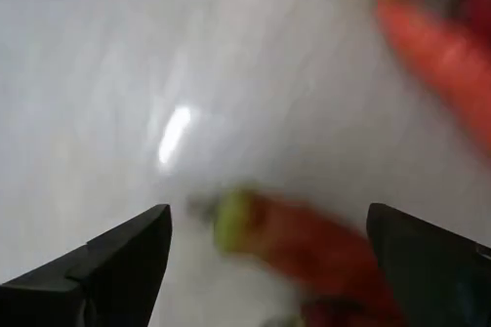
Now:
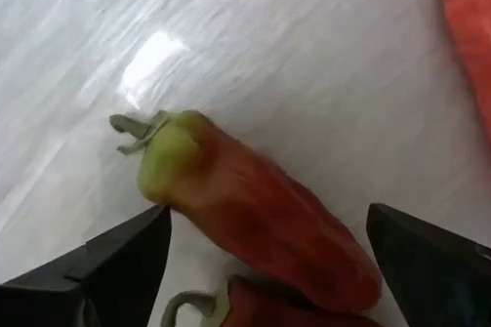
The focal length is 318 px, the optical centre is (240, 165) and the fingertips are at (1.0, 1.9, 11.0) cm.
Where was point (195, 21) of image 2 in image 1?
[208, 92]
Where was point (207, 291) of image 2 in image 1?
[282, 314]
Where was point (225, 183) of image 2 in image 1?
[278, 228]
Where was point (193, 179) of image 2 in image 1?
[253, 232]
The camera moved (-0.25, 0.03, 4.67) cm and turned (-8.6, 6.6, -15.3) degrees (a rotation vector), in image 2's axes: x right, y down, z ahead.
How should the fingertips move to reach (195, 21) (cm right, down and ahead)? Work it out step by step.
Match in image 1: (208, 92)
Lens distortion: small
Corrected for the turn = (208, 92) rotated by (8.6, -6.6, 15.3) degrees = (197, 27)
Shift in y = 27 − 21 = 6 px, too small to triangulate
Depth ≈ 12.8 cm
Right of the camera = (x − centre x) × depth ÷ focal length = (195 − 240) × 12.8 ÷ 318 = -1.8 cm
Down from the camera = (y − centre y) × depth ÷ focal length = (21 − 165) × 12.8 ÷ 318 = -5.8 cm
Offset = (right, down, depth) − fingertips = (-1.8, -5.8, 12.8) − (1.0, 1.9, 11.0) = (-2.8, -7.7, 1.8) cm
Is that point where the fingertips would close? no
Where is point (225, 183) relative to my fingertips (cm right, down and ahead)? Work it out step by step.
Match in image 1: (278, 228)
Lens distortion: small
Corrected for the turn = (278, 228) rotated by (8.6, -6.6, 15.3) degrees = (230, 183)
Shift in x = 230 − 225 = 5 px, too small to triangulate
Depth ≈ 11.0 cm
Right of the camera = (x − centre x) × depth ÷ focal length = (225 − 240) × 11.0 ÷ 318 = -0.5 cm
Down from the camera = (y − centre y) × depth ÷ focal length = (183 − 165) × 11.0 ÷ 318 = 0.6 cm
Offset = (right, down, depth) − fingertips = (-0.5, 0.6, 11.0) − (1.0, 1.9, 11.0) = (-1.5, -1.3, 0.0) cm
Is that point where the fingertips would close? maybe
